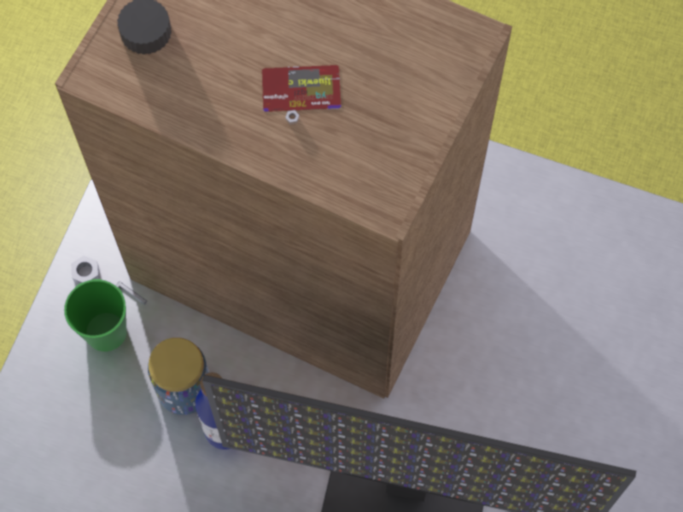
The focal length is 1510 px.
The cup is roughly 11 cm across.
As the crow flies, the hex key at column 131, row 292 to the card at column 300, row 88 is 66 cm.
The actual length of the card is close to 8 cm.
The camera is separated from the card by 167 cm.
